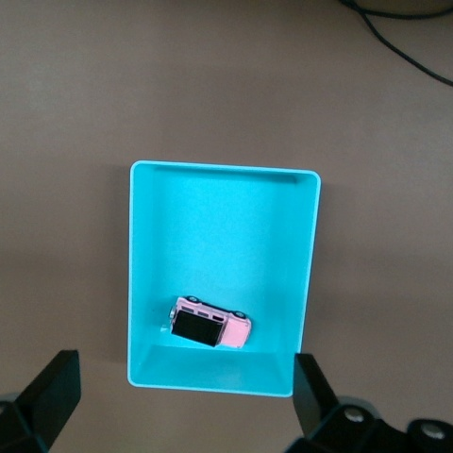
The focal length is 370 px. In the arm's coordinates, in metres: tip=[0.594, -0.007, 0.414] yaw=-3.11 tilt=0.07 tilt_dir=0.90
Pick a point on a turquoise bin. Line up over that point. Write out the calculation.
Turquoise bin: at (223, 233)
Going straight down, the gripper lands at: (215, 222)
Gap right in the picture ≈ 0.012 m
Gap up in the picture ≈ -0.017 m
Picture right, in the arm's axes = (cos(yaw), sin(yaw)) = (cos(-3.11), sin(-3.11)) = (-1.000, -0.032)
Picture up, in the arm's axes = (-sin(yaw), cos(yaw)) = (0.032, -1.000)
Move = gap right * picture right + gap up * picture up = 0.012 * (-1.000, -0.032) + (-0.017) * (0.032, -1.000) = (-0.013, 0.017) m
Target = tip + move = (0.594, -0.007) + (-0.013, 0.017) = (0.581, 0.010) m
Length of the move = sqrt((-0.013)^2 + 0.017^2) = 0.021 m
Lined up before moving (within 0.02 m)? 0.021 >= 0.02, so no
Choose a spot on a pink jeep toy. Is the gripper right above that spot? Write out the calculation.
Pink jeep toy: at (204, 323)
Going straight down, the gripper lands at: (215, 222)
Gap right in the picture ≈ -0.018 m
Gap up in the picture ≈ -0.147 m
Picture right, in the arm's axes = (cos(yaw), sin(yaw)) = (cos(-3.11), sin(-3.11)) = (-1.000, -0.032)
Picture up, in the arm's axes = (-sin(yaw), cos(yaw)) = (0.032, -1.000)
Move = gap right * picture right + gap up * picture up = -0.018 * (-1.000, -0.032) + (-0.147) * (0.032, -1.000) = (0.013, 0.148) m
Target = tip + move = (0.594, -0.007) + (0.013, 0.148) = (0.607, 0.141) m
Length of the move = sqrt(0.013^2 + 0.148^2) = 0.149 m
Lined up (within 0.02 m)? 0.149 >= 0.02, so no
